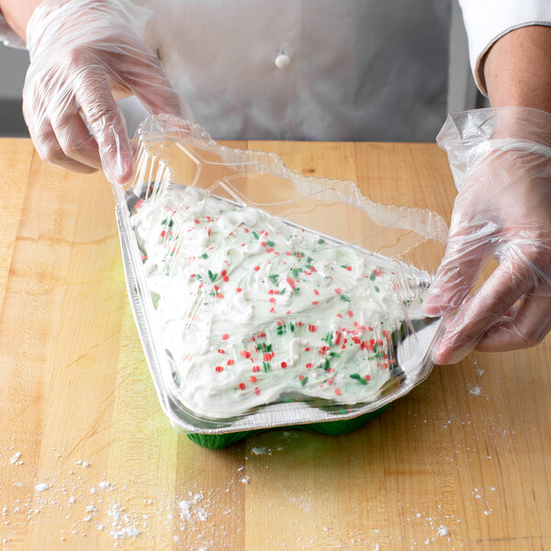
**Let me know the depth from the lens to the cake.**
The cake has a depth from the camera of 26.5 inches.

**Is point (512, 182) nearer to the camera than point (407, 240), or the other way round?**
Of point (407, 240) and point (512, 182), the camera is closer to point (512, 182).

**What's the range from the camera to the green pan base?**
The z-distance from the camera to the green pan base is 27.2 inches.

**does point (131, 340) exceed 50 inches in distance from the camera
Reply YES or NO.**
NO

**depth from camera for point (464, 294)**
The image puts point (464, 294) at a depth of 25.9 inches.

